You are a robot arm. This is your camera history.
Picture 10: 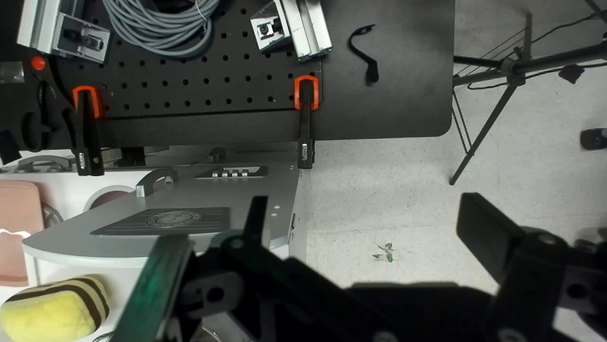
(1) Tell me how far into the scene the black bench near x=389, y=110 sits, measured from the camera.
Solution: 41.0 cm
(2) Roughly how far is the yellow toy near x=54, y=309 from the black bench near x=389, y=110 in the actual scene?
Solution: 38.0 cm
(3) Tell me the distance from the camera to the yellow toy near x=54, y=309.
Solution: 28.8 cm
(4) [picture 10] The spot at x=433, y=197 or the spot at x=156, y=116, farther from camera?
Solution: the spot at x=433, y=197
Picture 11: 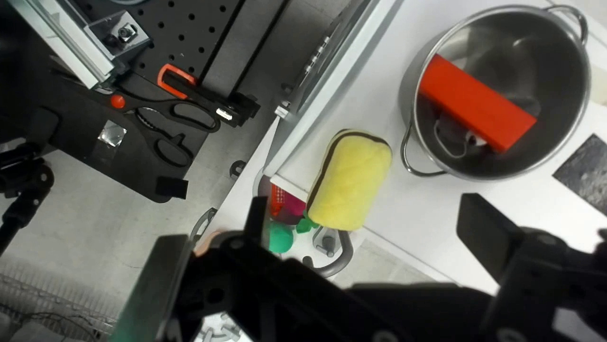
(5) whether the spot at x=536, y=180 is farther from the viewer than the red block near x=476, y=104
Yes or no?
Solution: yes
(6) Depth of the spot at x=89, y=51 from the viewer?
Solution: 35.4 cm
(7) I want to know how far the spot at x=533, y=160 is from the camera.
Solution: 24.9 cm
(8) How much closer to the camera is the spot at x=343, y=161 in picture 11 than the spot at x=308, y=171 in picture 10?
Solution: 85.8 cm
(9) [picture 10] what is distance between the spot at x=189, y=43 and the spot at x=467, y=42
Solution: 92.1 cm
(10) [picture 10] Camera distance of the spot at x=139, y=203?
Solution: 44.5 cm
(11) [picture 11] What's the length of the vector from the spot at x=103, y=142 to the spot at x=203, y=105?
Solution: 15.1 cm
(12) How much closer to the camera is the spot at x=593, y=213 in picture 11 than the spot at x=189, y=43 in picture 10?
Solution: 9.0 cm
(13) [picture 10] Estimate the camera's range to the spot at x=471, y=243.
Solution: 13.8 cm
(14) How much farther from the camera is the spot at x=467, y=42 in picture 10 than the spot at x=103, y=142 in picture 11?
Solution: 61.1 cm
